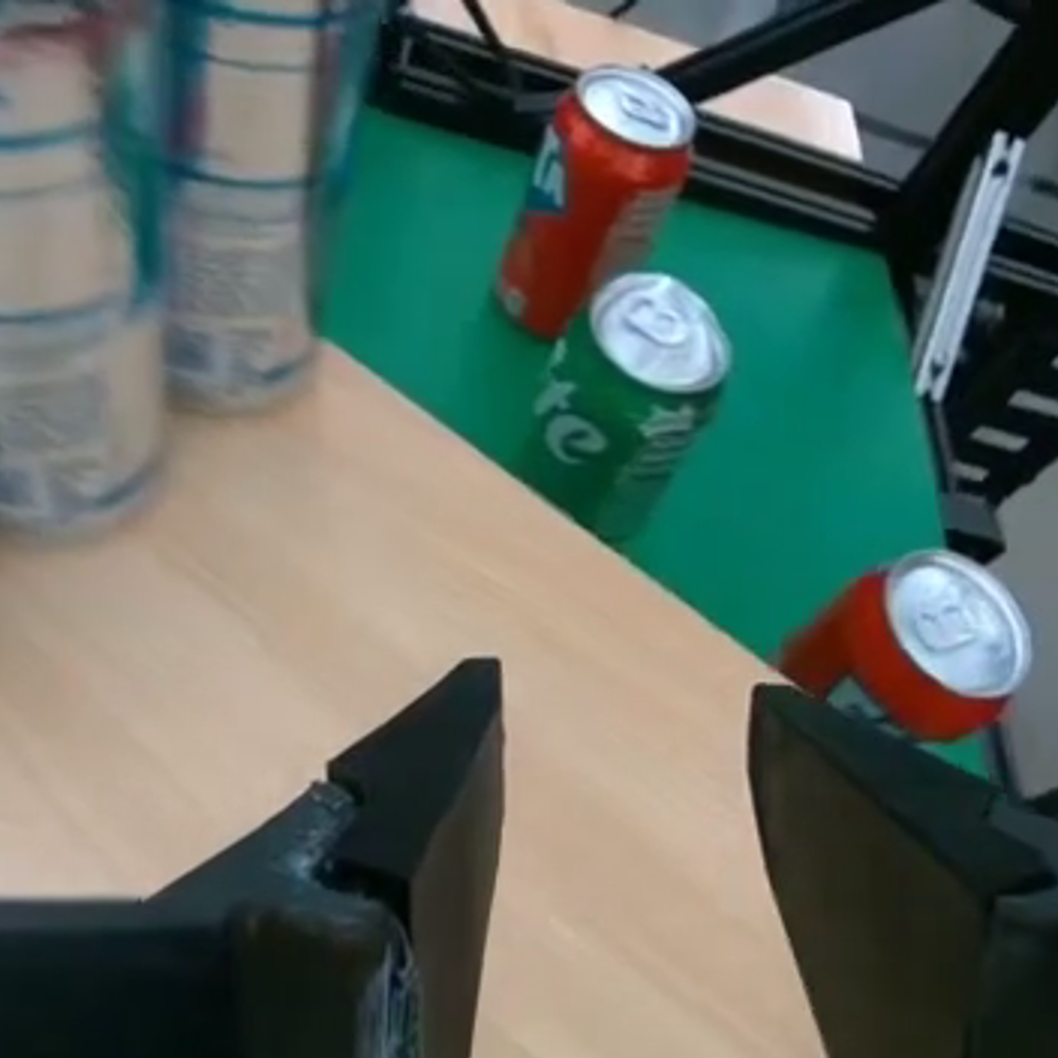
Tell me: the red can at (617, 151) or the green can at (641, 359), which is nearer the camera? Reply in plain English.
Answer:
Of the two, the red can at (617, 151) and the green can at (641, 359), the one nearest the camera is the green can.
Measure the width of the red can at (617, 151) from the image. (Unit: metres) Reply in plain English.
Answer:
In reality, the red can at (617, 151) is 0.059 metres wide.
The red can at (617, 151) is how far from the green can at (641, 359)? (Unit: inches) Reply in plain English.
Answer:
From the green can at (641, 359) to the red can at (617, 151) it is 4.9 inches.
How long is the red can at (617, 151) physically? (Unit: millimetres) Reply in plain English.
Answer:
The true length of the red can at (617, 151), not its pixel size, is 127 millimetres.
